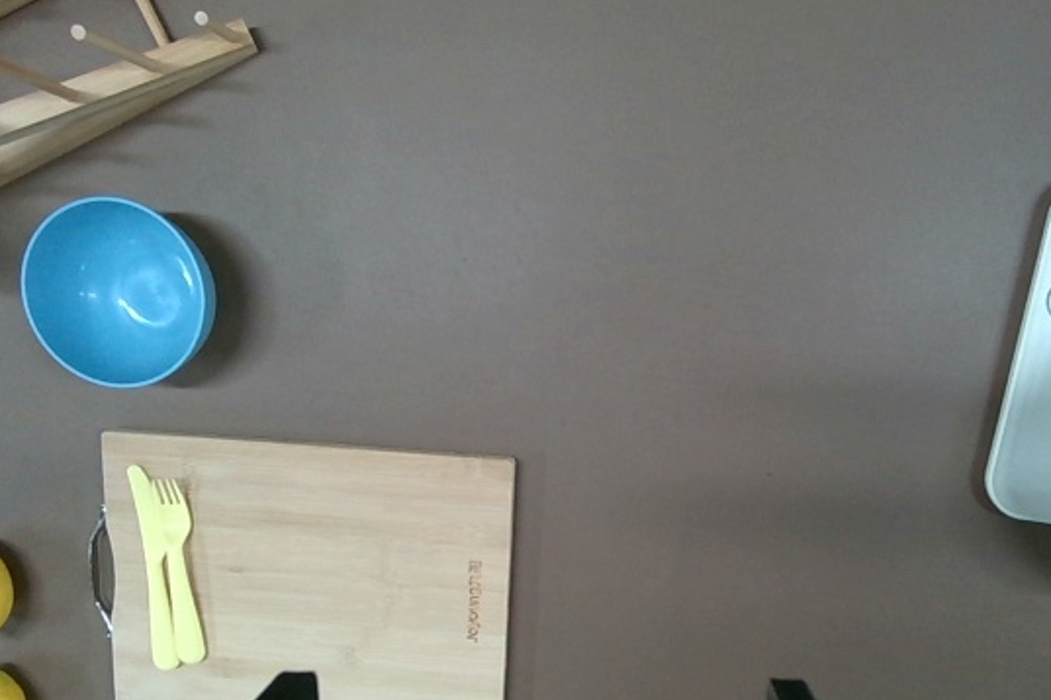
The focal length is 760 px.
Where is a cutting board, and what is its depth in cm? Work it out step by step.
Location: (347, 564)
Opposite edges: (114, 570), (507, 598)
Size in the image = √((507 − 114)² + (598 − 570)²) = 394 px
Real size ≈ 32.5 cm
Distance from the camera = focal length × real size / size in the image = 760 × 32.5 / 394 = 62.7 cm
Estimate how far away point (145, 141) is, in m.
0.572
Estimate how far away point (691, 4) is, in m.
0.546
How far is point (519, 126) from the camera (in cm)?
56.3
